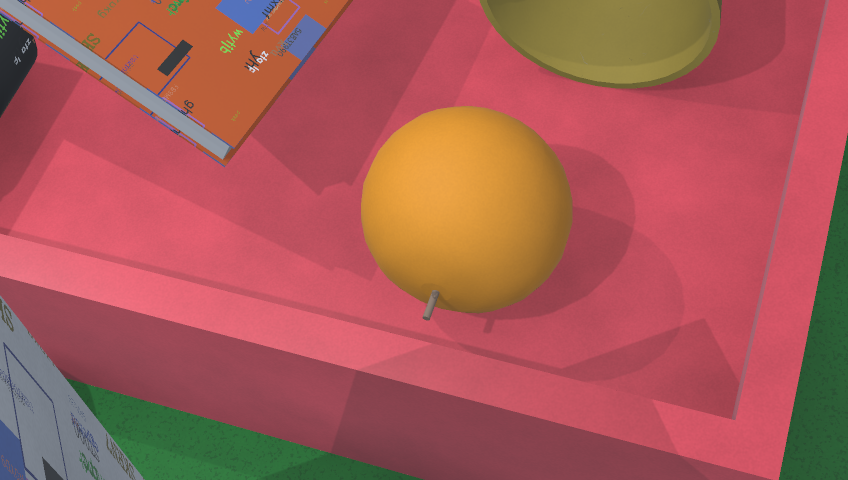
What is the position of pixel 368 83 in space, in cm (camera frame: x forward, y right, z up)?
(50.1, -2.2, 6.3)

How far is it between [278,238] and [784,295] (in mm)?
194

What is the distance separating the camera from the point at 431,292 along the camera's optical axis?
1.334ft

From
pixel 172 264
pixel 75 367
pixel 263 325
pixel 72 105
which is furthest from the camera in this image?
pixel 72 105

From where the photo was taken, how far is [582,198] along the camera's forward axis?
461mm

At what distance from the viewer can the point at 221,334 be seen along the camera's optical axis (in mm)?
363

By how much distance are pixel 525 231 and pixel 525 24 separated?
0.410ft

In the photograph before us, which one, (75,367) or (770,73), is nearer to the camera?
(75,367)

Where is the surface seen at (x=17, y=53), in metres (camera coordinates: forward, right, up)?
(0.485, -0.158, 0.072)

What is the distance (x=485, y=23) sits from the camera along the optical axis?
0.511 meters

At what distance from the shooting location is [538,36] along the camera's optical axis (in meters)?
0.488

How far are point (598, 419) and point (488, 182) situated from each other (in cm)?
8.7

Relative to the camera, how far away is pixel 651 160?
46.7 cm

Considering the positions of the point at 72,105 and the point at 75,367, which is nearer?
the point at 75,367

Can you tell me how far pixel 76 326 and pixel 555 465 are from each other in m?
0.157

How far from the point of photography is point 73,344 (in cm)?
41.3

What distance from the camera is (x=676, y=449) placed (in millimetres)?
330

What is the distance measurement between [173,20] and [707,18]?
191 mm

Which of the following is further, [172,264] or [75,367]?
[172,264]

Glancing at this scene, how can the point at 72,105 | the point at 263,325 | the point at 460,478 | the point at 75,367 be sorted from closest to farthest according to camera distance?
1. the point at 263,325
2. the point at 460,478
3. the point at 75,367
4. the point at 72,105

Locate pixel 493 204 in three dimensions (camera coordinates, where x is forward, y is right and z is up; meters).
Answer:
(0.386, 0.021, 0.011)

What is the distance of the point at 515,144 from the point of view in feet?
1.300

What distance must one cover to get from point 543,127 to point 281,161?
102mm
